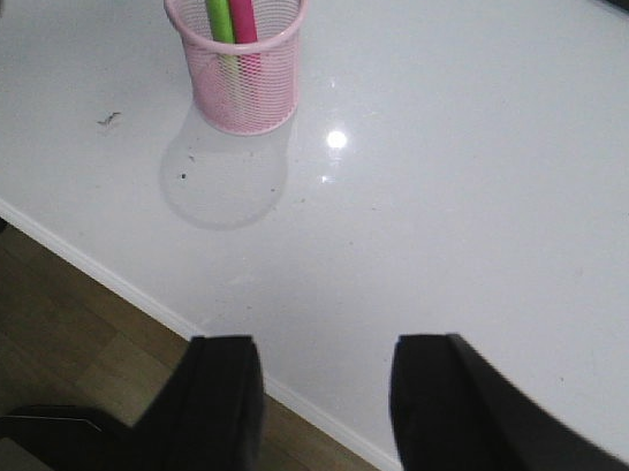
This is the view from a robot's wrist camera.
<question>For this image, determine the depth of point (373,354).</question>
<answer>~37.1 cm.</answer>
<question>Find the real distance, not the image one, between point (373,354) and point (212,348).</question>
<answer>~27.8 cm.</answer>
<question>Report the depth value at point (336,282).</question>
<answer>~38.8 cm.</answer>
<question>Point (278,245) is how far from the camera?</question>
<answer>~39.6 cm.</answer>
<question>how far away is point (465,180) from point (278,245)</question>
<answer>~15.0 cm.</answer>
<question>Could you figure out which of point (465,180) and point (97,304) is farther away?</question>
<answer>Point (97,304).</answer>
